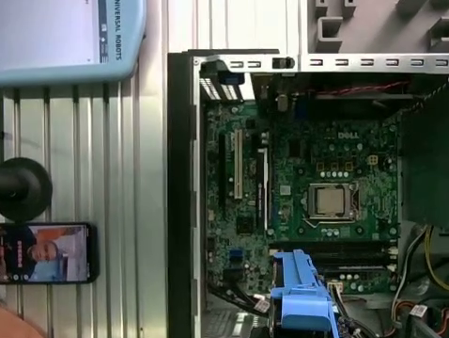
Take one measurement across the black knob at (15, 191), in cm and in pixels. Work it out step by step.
Real size ≈ 8.4 cm
Edges: (15, 157), (15, 221)
Apparent size = 221 - 157 = 64 px
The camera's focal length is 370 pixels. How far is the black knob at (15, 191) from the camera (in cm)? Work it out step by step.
Depth = focal length * real size / apparent size = 370 * 8.4 / 64 = 48.6 cm
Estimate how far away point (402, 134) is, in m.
0.479
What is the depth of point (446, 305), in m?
0.459
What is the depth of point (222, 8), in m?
0.489
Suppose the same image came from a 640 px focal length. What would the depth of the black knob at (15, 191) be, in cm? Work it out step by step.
Depth = focal length * real size / apparent size = 640 * 8.4 / 64 = 84.0 cm
